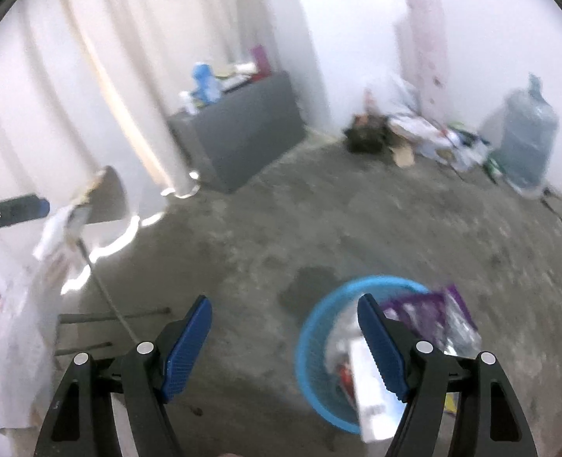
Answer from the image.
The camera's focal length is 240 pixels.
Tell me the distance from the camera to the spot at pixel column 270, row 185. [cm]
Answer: 99.9 centimetres.
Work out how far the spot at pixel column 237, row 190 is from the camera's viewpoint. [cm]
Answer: 102.7 centimetres.
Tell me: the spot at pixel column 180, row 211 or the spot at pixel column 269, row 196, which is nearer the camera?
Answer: The spot at pixel column 269, row 196.
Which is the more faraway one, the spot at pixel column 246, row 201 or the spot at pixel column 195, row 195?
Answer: The spot at pixel column 195, row 195.
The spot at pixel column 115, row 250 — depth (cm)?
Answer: 103.8 centimetres.
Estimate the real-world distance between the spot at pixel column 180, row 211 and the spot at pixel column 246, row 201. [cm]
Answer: 35.4 centimetres.
